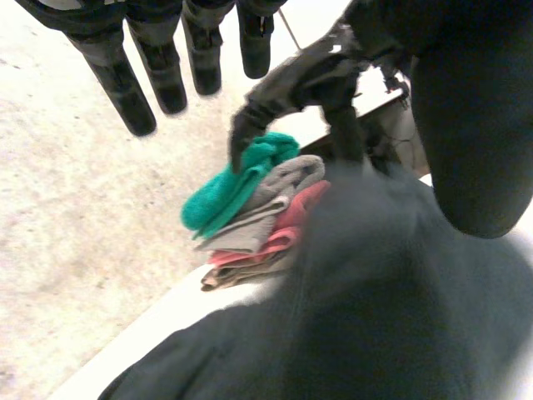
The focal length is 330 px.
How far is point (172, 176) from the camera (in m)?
0.94
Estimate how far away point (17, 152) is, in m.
0.63
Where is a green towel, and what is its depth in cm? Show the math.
Position in the image: (210, 208)
Edge pixels: (189, 228), (289, 136)
Size in the image = sqrt((289 - 189)^2 + (228 - 136)^2) = 136 px
Actual size: about 23.4 cm
Distance = focal length * actual size / size in the image = 330 * 23.4 / 136 = 56.8 cm
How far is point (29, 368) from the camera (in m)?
0.52
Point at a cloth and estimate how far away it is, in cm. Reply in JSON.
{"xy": [246, 232], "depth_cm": 48.5}
